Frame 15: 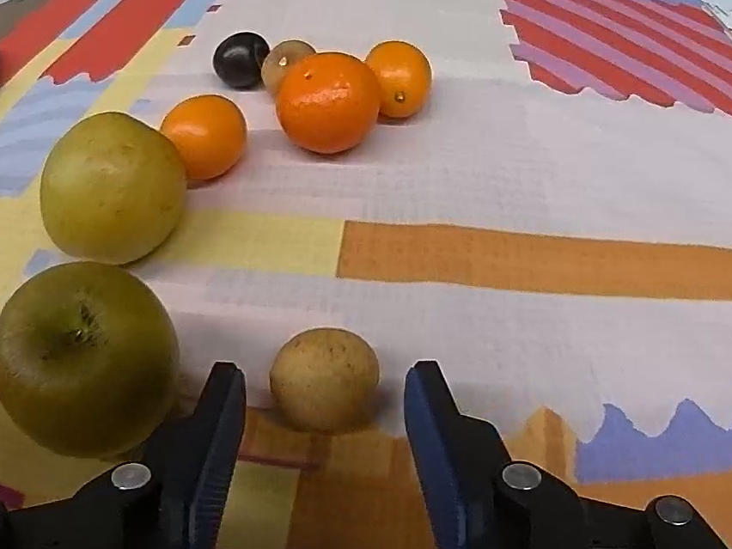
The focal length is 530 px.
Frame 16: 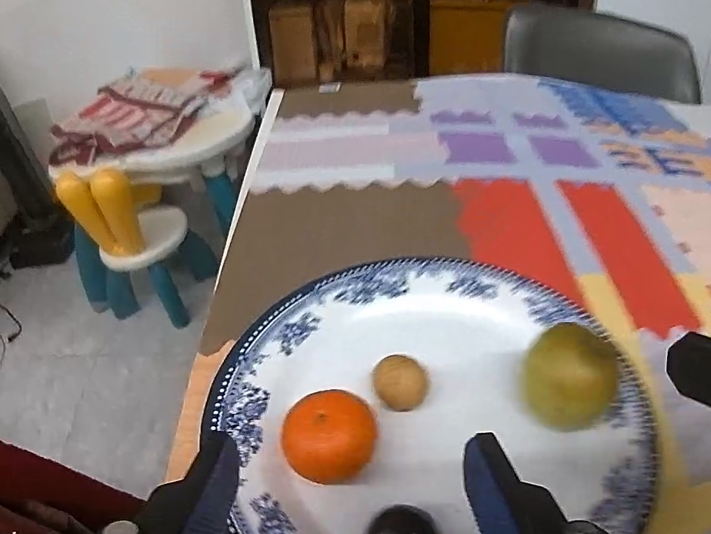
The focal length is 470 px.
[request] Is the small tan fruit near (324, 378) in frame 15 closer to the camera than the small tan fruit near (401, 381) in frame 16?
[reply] Yes
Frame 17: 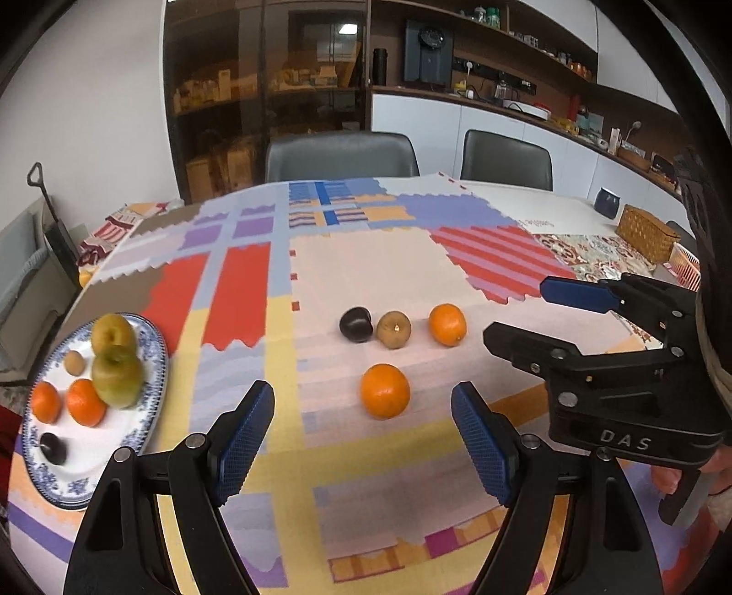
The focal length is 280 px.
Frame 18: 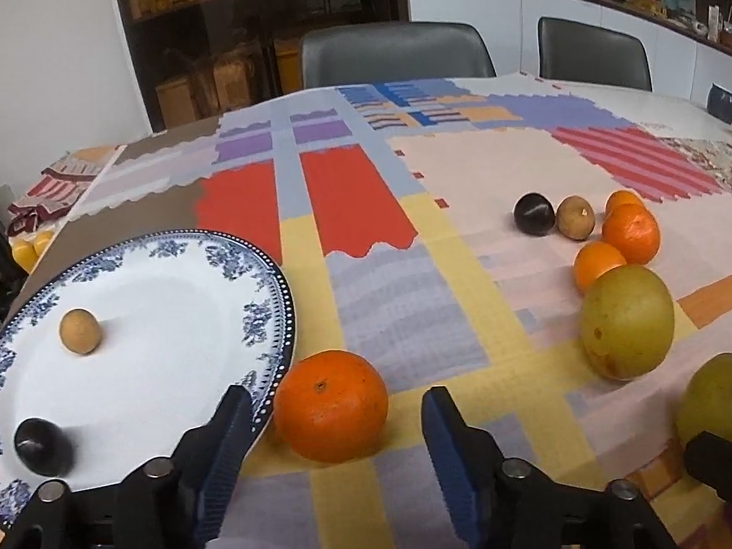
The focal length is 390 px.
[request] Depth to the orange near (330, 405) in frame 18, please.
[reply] 0.122m
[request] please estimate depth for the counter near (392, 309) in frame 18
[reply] 0.192m
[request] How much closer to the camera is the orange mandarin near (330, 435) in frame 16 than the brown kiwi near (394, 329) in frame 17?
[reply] 0.028m
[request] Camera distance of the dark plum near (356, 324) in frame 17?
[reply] 0.216m
